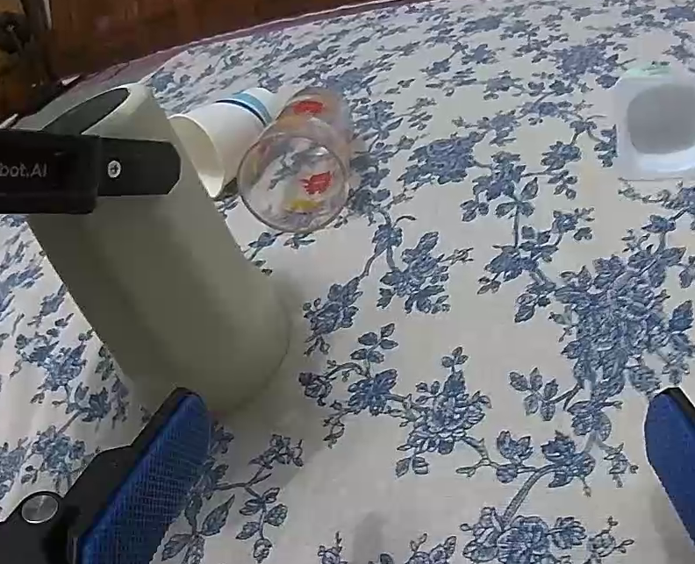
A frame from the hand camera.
Operator: Could you estimate how far the spot at pixel [65, 396] is from the camera in millimetres?
Robot: about 281 millimetres
Operator: Is the separation between the spot at pixel [132, 339] and the camera under 130 millimetres?
Robot: no
Operator: What distance separates the spot at pixel [303, 99] from the camera in millimetres?
Robot: about 344 millimetres
Operator: Which is farther from the spot the photo was taken from, the spot at pixel [615, 498] or the spot at pixel [247, 78]?
Robot: the spot at pixel [247, 78]
